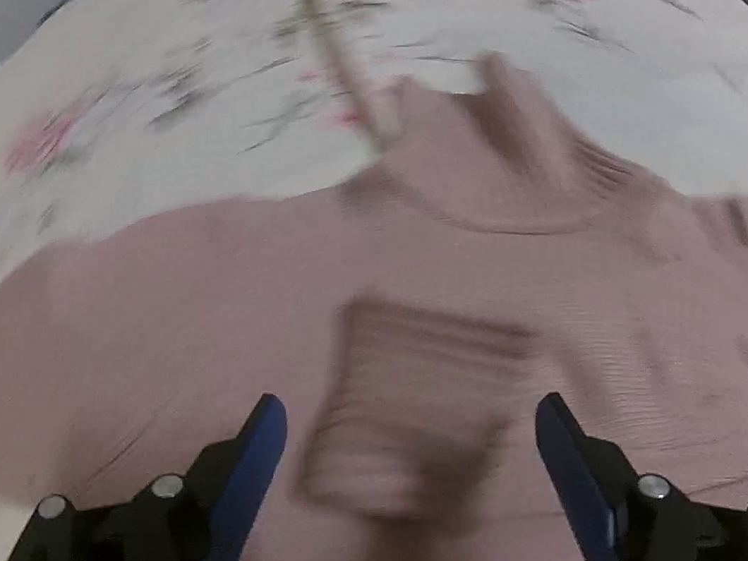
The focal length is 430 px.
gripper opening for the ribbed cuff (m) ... 0.073
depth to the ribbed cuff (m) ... 0.168
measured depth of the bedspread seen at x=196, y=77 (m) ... 0.331
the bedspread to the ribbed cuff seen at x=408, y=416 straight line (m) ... 0.360
